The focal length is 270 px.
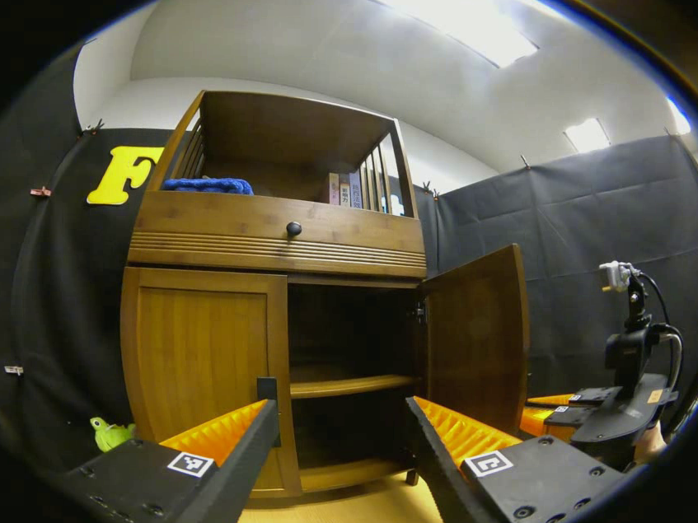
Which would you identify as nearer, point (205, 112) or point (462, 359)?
point (462, 359)

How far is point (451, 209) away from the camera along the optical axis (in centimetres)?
141.0

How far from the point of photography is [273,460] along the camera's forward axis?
1.050 ft

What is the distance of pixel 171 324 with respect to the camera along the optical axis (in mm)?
325

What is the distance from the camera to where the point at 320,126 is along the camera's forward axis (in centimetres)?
73.5

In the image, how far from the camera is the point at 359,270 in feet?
1.507

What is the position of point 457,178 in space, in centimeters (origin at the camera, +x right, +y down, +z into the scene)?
(101.1, -88.7, 220.2)

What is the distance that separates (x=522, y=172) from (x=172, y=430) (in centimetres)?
164.5

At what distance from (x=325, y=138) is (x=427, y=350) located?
0.769 metres

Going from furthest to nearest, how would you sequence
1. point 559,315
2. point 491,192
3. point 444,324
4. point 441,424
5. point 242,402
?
point 491,192 → point 559,315 → point 444,324 → point 242,402 → point 441,424

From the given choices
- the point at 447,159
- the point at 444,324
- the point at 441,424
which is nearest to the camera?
the point at 441,424

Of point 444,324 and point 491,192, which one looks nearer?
point 444,324

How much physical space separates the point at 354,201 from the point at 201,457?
818mm

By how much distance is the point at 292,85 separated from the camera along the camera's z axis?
1.705 meters

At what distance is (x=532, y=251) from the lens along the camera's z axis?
976 millimetres

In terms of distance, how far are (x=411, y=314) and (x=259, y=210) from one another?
1.229ft

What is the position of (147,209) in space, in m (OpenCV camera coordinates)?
(-0.342, -0.109, 0.350)

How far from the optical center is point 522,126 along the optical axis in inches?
75.15

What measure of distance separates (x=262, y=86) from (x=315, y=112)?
4.842ft

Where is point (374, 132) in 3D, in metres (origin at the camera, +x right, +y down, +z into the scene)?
(0.087, -0.482, 0.769)

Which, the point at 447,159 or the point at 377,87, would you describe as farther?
the point at 447,159

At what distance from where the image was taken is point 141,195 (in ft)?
2.307

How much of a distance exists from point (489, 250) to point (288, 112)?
1.091 meters
